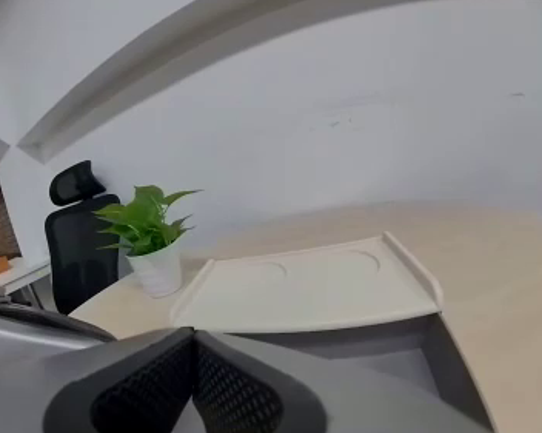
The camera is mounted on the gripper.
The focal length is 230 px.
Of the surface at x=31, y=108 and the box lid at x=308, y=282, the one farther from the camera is the surface at x=31, y=108.
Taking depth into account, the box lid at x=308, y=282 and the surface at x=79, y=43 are 46 in apart.
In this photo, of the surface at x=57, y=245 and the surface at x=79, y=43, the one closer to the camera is the surface at x=79, y=43.
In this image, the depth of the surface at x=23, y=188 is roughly 34 in.
